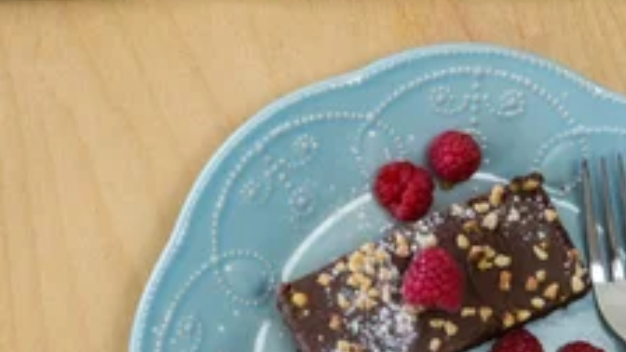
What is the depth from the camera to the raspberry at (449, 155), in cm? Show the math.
Edges: (453, 129), (453, 187)
Physical size across the line of sight ≈ 2.9 cm
Size in pixels = 187 - 129 = 58 px
Focal length ≈ 1890 px
Depth = focal length * physical size / size in pixels = 1890 * 2.9 / 58 = 94.5 cm
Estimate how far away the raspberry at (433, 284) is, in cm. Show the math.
Edges: (433, 246), (433, 313)
Physical size across the line of sight ≈ 3.3 cm
Size in pixels = 313 - 246 = 67 px
Depth = focal length * physical size / size in pixels = 1890 * 3.3 / 67 = 93.1 cm
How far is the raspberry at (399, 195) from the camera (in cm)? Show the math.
Edges: (403, 160), (403, 223)
Physical size across the line of sight ≈ 3.2 cm
Size in pixels = 223 - 160 = 63 px
Depth = focal length * physical size / size in pixels = 1890 * 3.2 / 63 = 96.0 cm
